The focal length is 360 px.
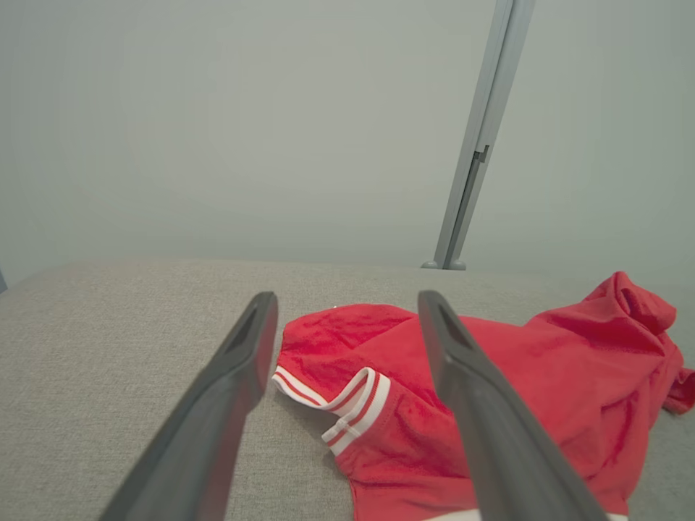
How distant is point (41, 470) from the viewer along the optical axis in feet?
0.677

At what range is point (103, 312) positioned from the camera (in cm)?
35.2

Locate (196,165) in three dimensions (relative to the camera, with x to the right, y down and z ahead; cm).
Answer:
(-28.7, -18.1, 69.2)

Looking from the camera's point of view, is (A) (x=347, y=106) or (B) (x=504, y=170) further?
(B) (x=504, y=170)

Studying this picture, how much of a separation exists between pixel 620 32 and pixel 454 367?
870mm

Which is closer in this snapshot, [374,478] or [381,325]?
[374,478]

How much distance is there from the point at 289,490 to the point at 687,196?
3.521 ft

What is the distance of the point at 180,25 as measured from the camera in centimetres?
58.8

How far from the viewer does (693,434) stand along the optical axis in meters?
0.265

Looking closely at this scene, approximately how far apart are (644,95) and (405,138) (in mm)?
498

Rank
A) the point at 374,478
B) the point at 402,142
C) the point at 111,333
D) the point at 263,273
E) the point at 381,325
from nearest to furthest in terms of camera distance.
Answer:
the point at 374,478 → the point at 381,325 → the point at 111,333 → the point at 263,273 → the point at 402,142

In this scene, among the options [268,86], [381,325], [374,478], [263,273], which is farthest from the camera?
[268,86]

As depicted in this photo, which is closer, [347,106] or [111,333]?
[111,333]

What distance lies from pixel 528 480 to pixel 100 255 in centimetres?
89.3

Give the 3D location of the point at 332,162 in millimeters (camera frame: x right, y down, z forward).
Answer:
(-28, -193, 712)

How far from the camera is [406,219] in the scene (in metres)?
0.781

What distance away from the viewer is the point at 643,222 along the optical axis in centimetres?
83.0

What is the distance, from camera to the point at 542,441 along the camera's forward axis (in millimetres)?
59

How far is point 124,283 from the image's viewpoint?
407 mm

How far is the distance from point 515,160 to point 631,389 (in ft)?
2.004

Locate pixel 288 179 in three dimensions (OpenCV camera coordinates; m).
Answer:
(-0.116, -0.161, 0.719)

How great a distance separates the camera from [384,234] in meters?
0.793

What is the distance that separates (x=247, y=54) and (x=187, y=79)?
4.42 inches
